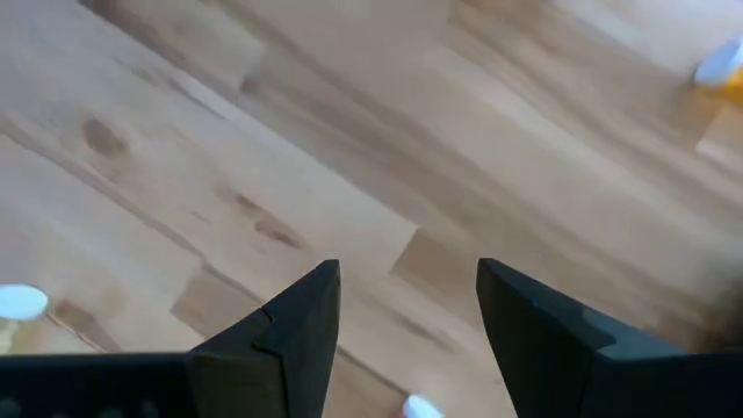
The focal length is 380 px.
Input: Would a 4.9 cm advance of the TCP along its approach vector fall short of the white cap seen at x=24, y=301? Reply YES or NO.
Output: YES
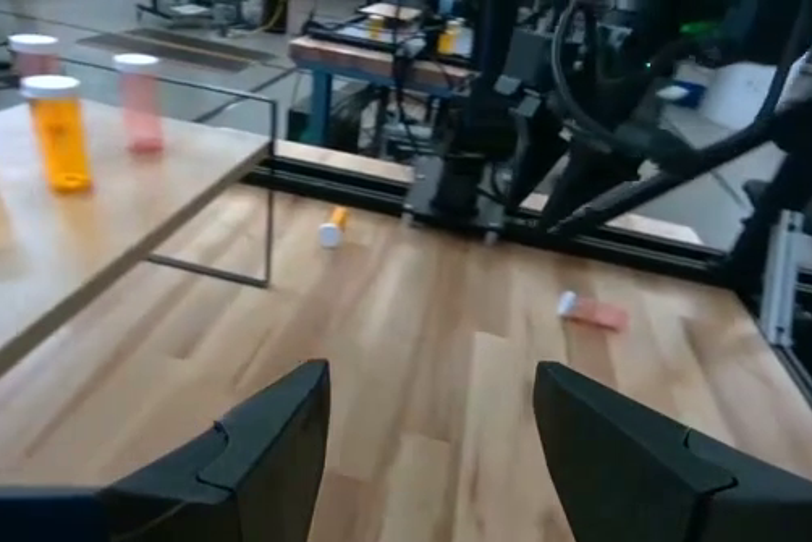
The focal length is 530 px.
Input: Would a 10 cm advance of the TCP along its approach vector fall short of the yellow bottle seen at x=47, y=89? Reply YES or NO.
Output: YES
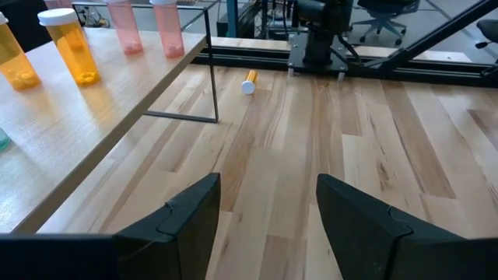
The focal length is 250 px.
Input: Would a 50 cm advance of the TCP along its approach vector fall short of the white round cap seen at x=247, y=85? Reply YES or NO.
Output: NO
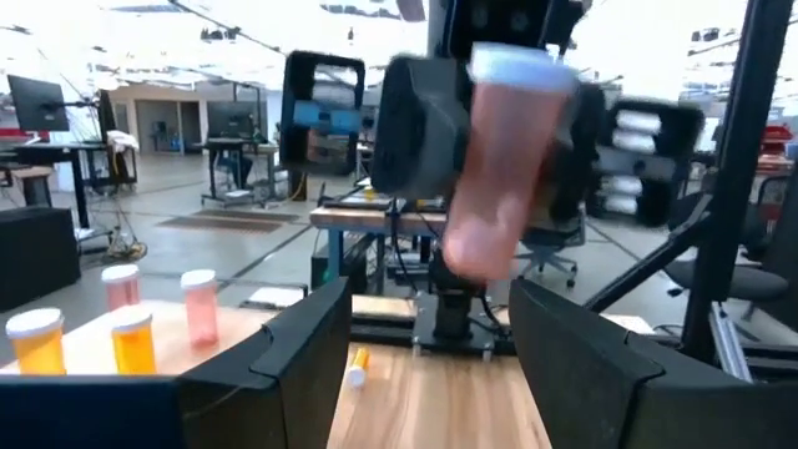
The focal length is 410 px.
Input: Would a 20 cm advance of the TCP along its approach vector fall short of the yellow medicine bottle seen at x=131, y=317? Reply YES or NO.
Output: NO
